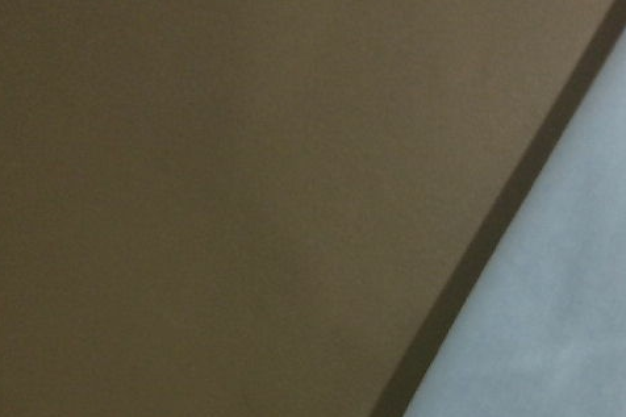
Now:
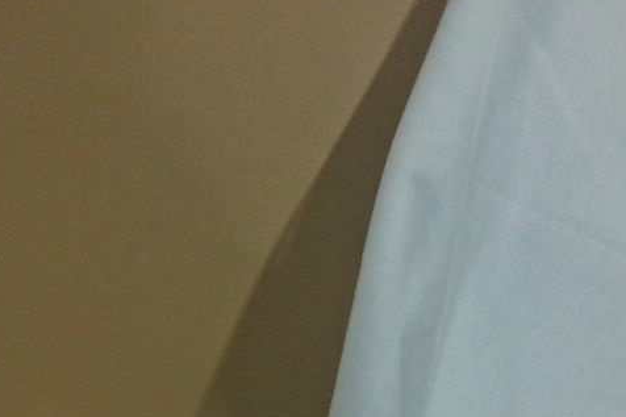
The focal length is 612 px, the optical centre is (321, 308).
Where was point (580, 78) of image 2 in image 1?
out of view
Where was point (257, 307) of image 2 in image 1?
[404, 369]
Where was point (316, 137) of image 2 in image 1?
[480, 169]
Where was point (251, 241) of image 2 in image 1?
[400, 291]
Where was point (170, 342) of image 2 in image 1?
[302, 409]
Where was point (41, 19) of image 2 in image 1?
[169, 29]
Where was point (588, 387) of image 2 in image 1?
out of view
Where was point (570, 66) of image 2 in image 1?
out of view
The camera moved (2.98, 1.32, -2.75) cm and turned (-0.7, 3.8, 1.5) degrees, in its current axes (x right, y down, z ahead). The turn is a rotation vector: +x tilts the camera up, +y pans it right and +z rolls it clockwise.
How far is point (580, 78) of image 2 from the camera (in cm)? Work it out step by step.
In image 1: out of view, so can't triangulate
Estimated depth ≈ 19.2 cm
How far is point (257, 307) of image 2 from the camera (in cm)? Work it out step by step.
In image 1: (404, 369)
Lens distortion: small
With the camera's turn undone = (404, 369) rotated by (0.7, -3.8, -1.5) degrees = (364, 359)
Shift in x = 364 - 257 = 107 px
Pixels from centre = 364 - 321 = 43 px
Depth = (focal length × move right - pixels from centre × move ahead) / shift = (612 × 2.98 - 43 × (-2.75)) / 107 = (1823.76 - (-118.25)) / 107 = 1942.01 / 107 = 18.1 cm
